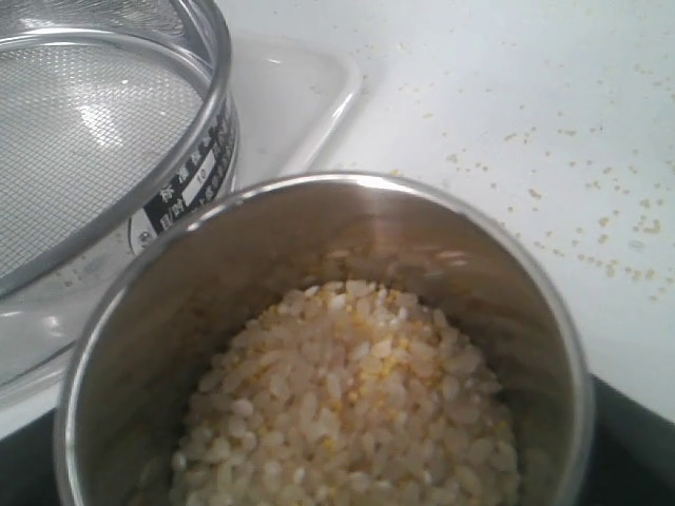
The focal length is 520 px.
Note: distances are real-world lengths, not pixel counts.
The spot at pixel (x=79, y=147) and the spot at pixel (x=396, y=329) are 17 centimetres apart.
Between the spot at pixel (x=659, y=402) and the spot at pixel (x=486, y=133), the object deeper in the scene is the spot at pixel (x=486, y=133).
Comparing how far the spot at pixel (x=581, y=57) and the spot at pixel (x=644, y=156) are from the camera, the nearer is the spot at pixel (x=644, y=156).
The spot at pixel (x=275, y=100) has a depth from the camera of 23 centimetres.
The distance from the camera to the spot at pixel (x=79, y=147) is 22 centimetres.
